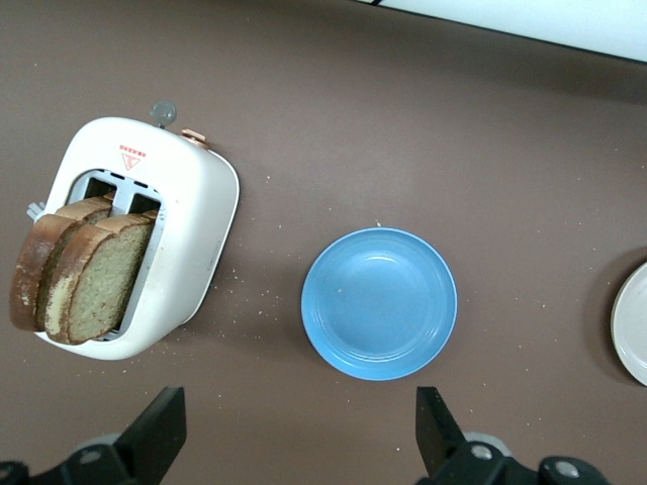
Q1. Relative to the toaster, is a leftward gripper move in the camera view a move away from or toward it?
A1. toward

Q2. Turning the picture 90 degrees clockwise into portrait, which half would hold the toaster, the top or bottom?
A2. top

